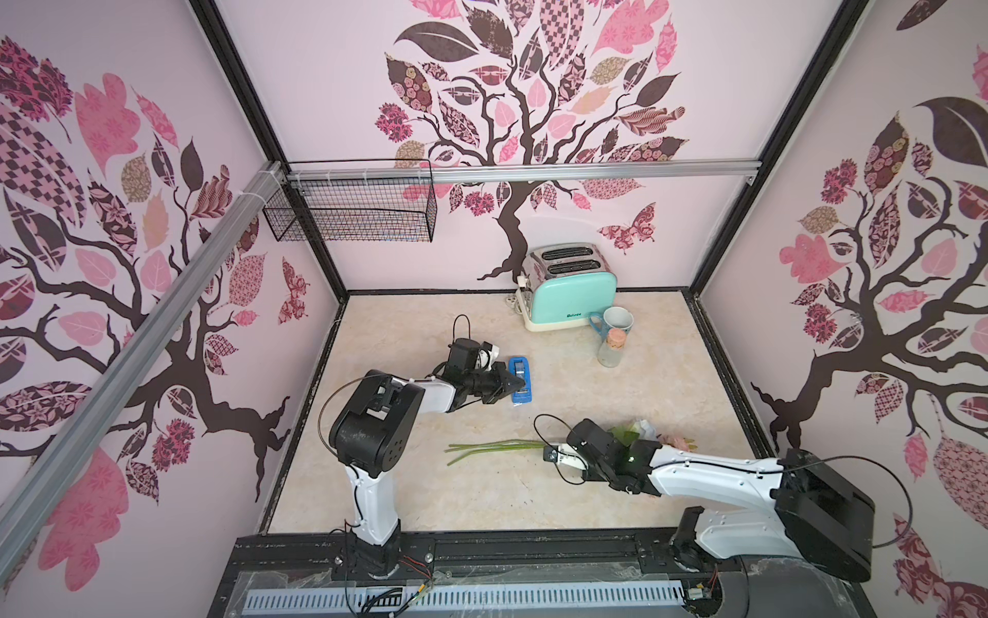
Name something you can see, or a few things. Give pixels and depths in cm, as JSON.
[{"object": "blue floral mug", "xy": [619, 317], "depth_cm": 105.8}, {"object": "white slotted cable duct", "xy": [652, 591], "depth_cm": 71.8}, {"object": "mint green toaster", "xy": [560, 285], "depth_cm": 100.4}, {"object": "black wire basket", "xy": [360, 202], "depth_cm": 96.2}, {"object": "black base rail", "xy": [638, 555], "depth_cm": 74.9}]
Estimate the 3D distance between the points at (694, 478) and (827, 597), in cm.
49.2
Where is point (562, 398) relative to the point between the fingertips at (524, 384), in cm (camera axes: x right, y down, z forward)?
10.3, 4.4, 4.7
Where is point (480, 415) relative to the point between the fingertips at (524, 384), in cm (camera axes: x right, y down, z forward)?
-11.2, 8.1, 1.9
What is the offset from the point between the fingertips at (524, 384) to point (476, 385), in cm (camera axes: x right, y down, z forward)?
-11.4, -1.2, -9.4
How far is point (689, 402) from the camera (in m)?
0.982
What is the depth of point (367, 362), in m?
1.058
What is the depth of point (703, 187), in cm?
101.7
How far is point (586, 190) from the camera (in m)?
1.018
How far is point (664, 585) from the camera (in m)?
0.726
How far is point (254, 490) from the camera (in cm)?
84.4
